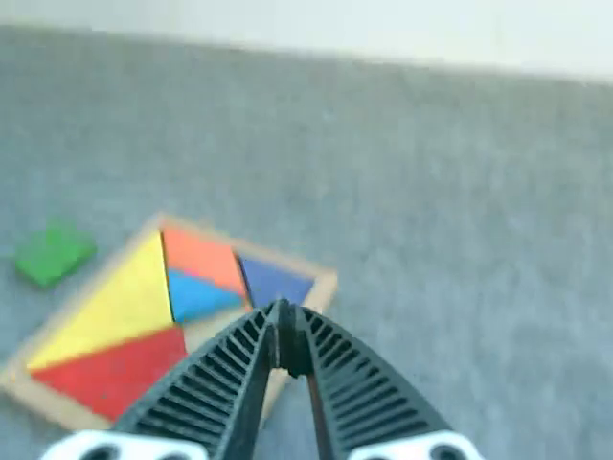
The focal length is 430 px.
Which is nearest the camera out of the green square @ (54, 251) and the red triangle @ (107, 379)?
red triangle
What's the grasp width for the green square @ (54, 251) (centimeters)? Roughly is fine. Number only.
4
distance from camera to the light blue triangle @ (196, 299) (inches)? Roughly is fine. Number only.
9
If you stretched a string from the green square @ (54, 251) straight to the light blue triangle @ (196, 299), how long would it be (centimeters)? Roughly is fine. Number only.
10
